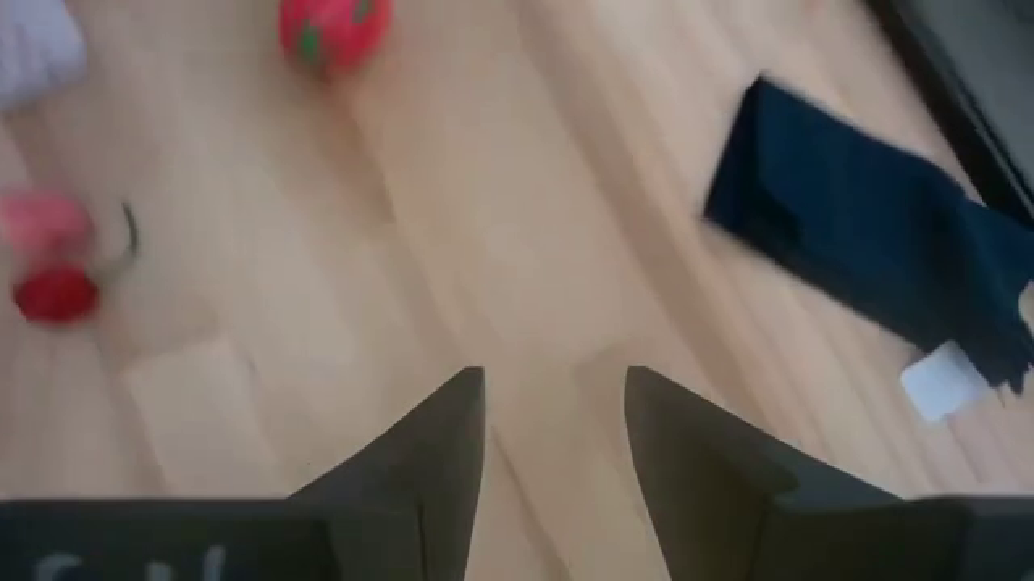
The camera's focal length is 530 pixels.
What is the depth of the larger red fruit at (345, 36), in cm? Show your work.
True size ~ 5.0 cm
Opposite edges: (280, 36), (382, 36)
Apparent size = 382 - 280 = 102 px
Distance from the camera = focal length * true size / apparent size = 530 * 5.0 / 102 = 26.0 cm
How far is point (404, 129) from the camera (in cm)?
28.2
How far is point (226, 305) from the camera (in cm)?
23.8
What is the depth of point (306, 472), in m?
0.229
